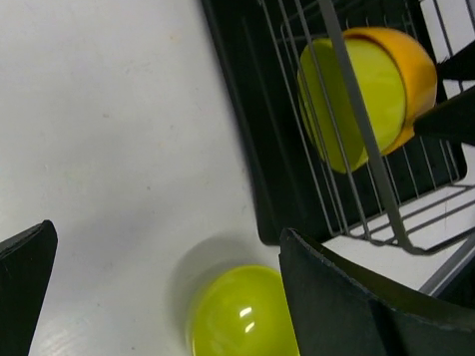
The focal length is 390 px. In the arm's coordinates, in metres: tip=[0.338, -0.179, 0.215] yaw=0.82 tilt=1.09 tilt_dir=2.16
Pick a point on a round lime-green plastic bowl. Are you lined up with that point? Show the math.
Round lime-green plastic bowl: pixel (241, 340)
Going straight down, the gripper lands at: (82, 243)
Error right in the image ≈ 0.146 m
Error up in the image ≈ -0.086 m
Image right, in the arm's axes = (cos(yaw), sin(yaw)) = (cos(0.82), sin(0.82)) = (0.682, 0.731)
Image up, in the arm's axes = (-sin(yaw), cos(yaw)) = (-0.731, 0.682)
Move = error right * image right + error up * image up = 0.146 * (0.682, 0.731) + (-0.086) * (-0.731, 0.682) = (0.162, 0.048) m
Goal = tip + move = (0.338, -0.179) + (0.162, 0.048) = (0.500, -0.131) m
Length of the move = sqrt(0.162^2 + 0.048^2) = 0.169 m
Lined up (within 0.02 m)? 0.169 >= 0.02, so no
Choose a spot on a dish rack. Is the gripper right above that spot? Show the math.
Dish rack: pixel (381, 190)
Going straight down, the gripper lands at: (82, 243)
Error right in the image ≈ 0.187 m
Error up in the image ≈ 0.039 m
Image right, in the arm's axes = (cos(yaw), sin(yaw)) = (cos(0.82), sin(0.82)) = (0.682, 0.731)
Image up, in the arm's axes = (-sin(yaw), cos(yaw)) = (-0.731, 0.682)
Move = error right * image right + error up * image up = 0.187 * (0.682, 0.731) + 0.039 * (-0.731, 0.682) = (0.099, 0.163) m
Goal = tip + move = (0.338, -0.179) + (0.099, 0.163) = (0.437, -0.016) m
Length of the move = sqrt(0.099^2 + 0.163^2) = 0.191 m
Lined up (within 0.02 m)? 0.191 >= 0.02, so no
